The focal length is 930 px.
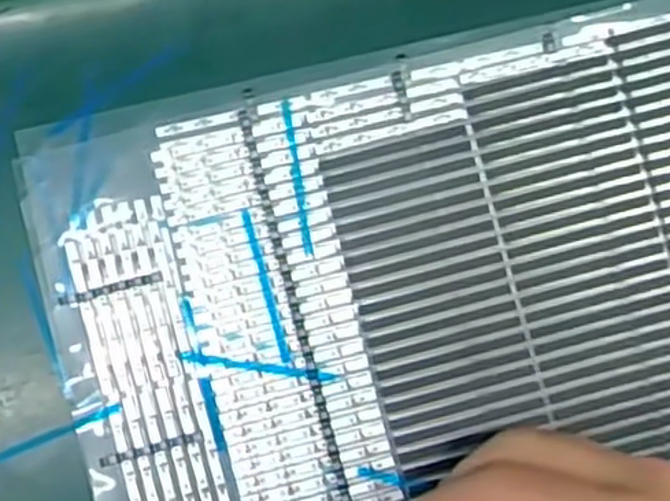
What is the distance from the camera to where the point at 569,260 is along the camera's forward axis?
0.38 meters

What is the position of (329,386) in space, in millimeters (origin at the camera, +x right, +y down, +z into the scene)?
(-3, 52, 359)

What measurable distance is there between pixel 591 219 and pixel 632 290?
0.03 metres

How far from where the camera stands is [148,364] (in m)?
0.35

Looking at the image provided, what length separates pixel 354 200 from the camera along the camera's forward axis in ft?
1.20

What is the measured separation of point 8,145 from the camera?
0.35 metres

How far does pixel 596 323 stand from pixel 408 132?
105mm

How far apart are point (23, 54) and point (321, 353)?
16.5cm

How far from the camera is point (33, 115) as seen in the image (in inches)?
13.96

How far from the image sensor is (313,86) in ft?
1.22

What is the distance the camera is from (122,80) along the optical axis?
36.3 cm

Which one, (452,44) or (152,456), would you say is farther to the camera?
(452,44)

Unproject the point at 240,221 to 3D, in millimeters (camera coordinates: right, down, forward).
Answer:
(-37, -11, 360)

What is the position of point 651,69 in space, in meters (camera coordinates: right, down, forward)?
(0.124, -0.072, 0.386)

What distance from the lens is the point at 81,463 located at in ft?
1.13

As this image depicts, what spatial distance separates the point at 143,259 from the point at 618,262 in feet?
0.61

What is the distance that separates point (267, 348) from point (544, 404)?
0.359ft

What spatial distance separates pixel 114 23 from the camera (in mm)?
363

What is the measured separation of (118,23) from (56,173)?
0.211 ft
